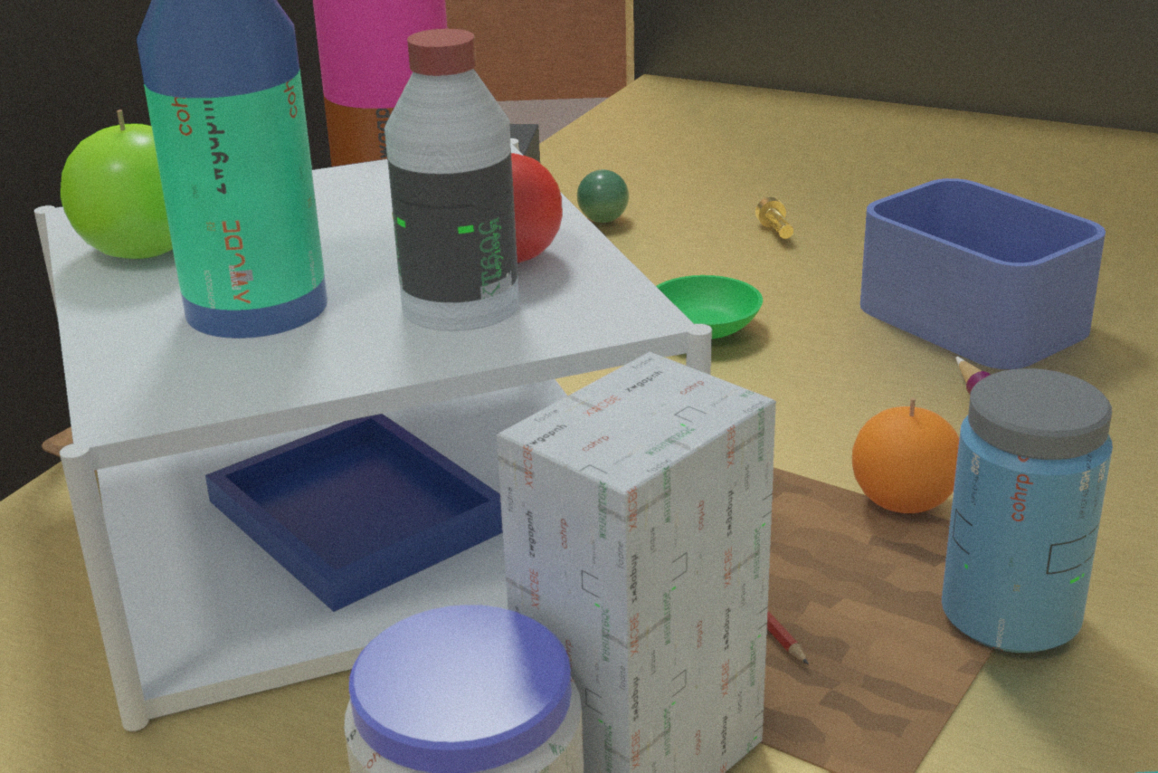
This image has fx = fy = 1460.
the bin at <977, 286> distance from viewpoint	0.943 m
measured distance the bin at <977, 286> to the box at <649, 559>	0.484 m
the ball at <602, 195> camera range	1.167 m
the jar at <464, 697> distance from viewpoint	0.529 m
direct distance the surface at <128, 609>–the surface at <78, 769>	0.101 m
